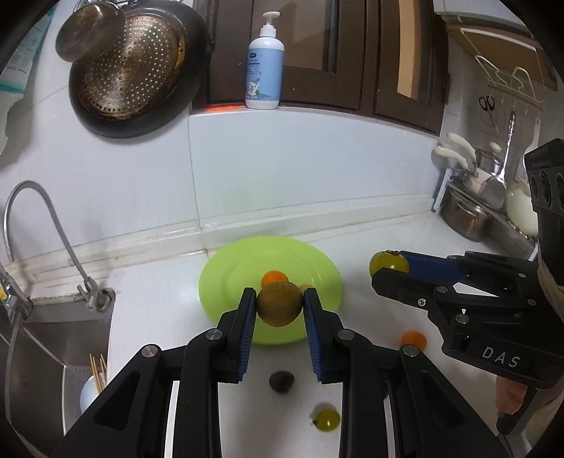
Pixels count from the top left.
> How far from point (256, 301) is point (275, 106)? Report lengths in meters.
0.337
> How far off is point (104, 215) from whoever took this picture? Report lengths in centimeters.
29.6
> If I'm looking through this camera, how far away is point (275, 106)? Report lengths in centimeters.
32.5
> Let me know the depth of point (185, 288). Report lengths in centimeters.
32.5
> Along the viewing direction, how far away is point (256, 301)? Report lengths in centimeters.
11.6
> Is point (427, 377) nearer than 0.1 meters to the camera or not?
yes
